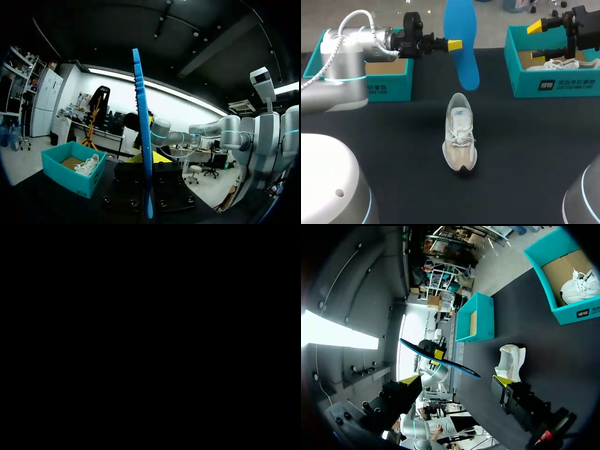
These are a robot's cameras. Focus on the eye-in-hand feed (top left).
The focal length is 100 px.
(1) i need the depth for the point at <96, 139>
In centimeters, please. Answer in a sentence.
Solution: The estimated depth of the point at <96, 139> from the camera is 288.7 centimeters.
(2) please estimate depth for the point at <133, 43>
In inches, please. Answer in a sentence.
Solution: From the lens, the point at <133, 43> is about 88.2 inches away.
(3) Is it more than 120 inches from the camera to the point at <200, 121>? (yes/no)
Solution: Yes.
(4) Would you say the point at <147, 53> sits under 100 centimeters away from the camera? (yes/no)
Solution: No.
